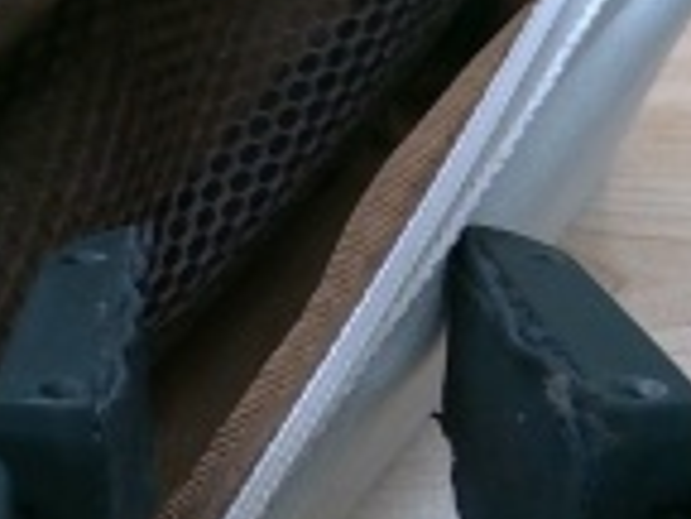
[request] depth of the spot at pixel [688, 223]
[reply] around 8.6 inches
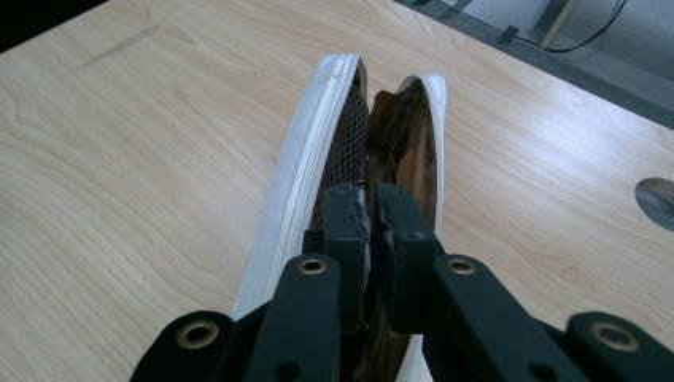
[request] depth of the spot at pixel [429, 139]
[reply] around 6.4 inches
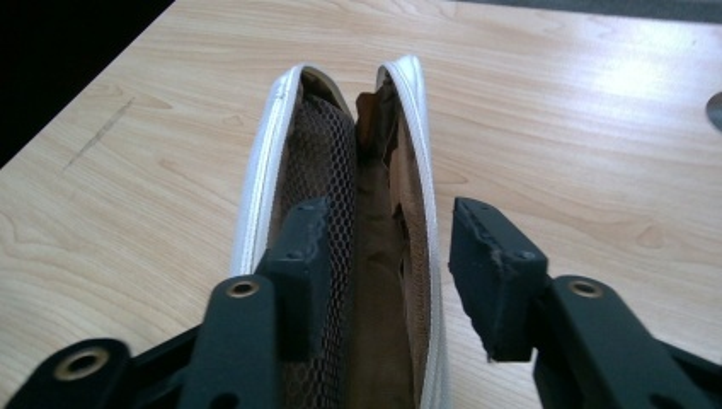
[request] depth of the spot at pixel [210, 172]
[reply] around 11.5 inches
